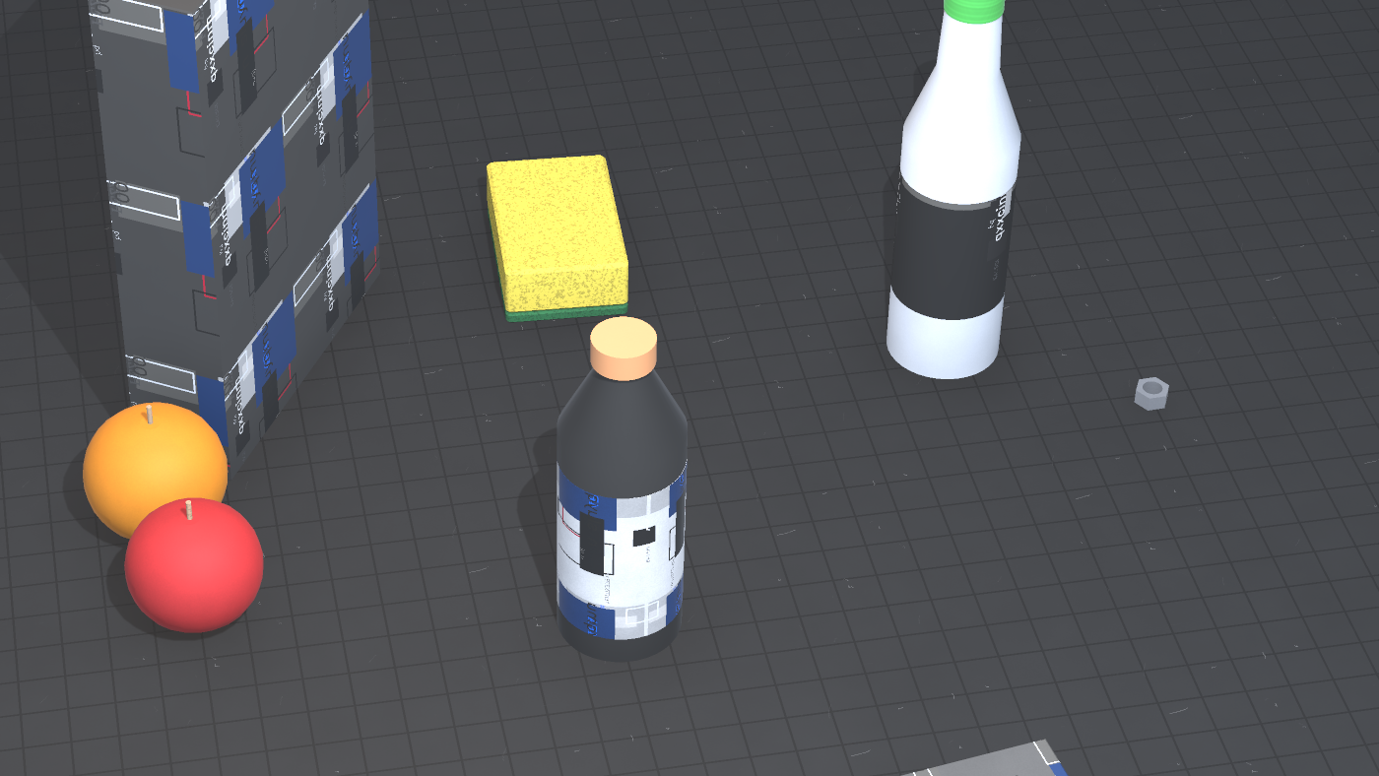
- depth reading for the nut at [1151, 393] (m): 1.78
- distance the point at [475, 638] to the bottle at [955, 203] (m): 0.33
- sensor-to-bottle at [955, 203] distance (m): 1.72
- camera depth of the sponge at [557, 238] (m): 1.82
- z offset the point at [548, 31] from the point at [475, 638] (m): 0.40
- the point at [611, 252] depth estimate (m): 1.81
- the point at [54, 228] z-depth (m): 1.87
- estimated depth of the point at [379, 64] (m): 2.00
